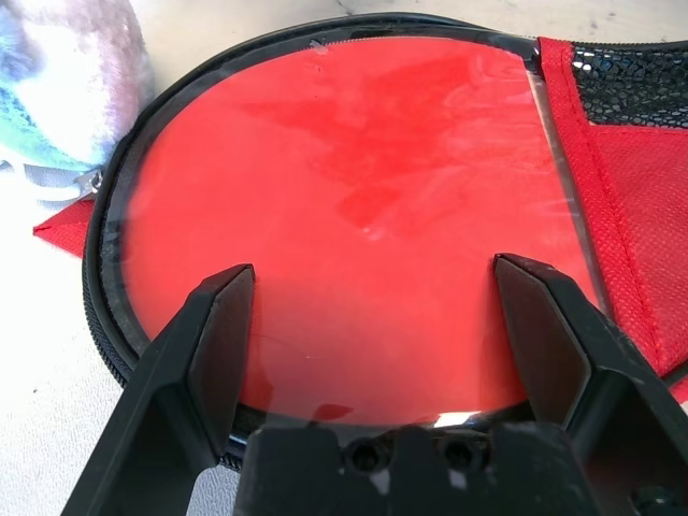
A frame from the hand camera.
What is the distance between the camera and the surface at column 660, row 138?

0.147 m

What is the distance between the camera and the surface at column 504, row 34?

0.173 m

What is the distance between the camera and the surface at column 401, row 128?

0.157 m

What is the distance between the camera and the surface at column 382, row 159?

0.151 m

What is the distance between the camera and the surface at column 271, row 300?

0.128 m

